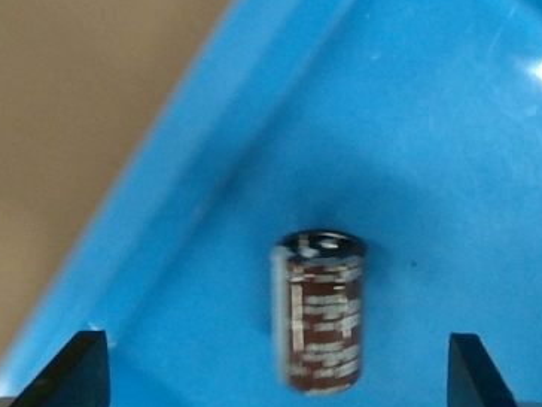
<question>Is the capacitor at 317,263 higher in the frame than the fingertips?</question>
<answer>yes</answer>
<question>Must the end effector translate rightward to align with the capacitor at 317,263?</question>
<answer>yes</answer>
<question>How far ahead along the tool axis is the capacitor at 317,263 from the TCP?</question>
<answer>roughly 1.1 cm</answer>
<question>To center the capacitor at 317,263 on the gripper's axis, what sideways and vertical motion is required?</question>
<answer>1.1 cm right, 2.7 cm up</answer>
